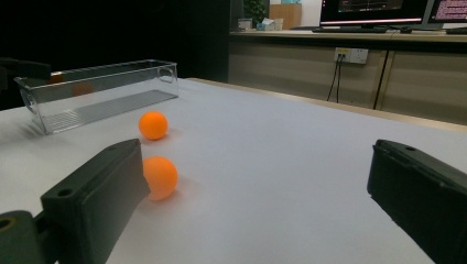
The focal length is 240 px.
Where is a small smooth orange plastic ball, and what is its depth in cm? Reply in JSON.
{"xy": [160, 169], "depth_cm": 20.7}
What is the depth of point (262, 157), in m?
0.29
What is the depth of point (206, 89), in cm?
56.7
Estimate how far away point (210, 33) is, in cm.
114.7
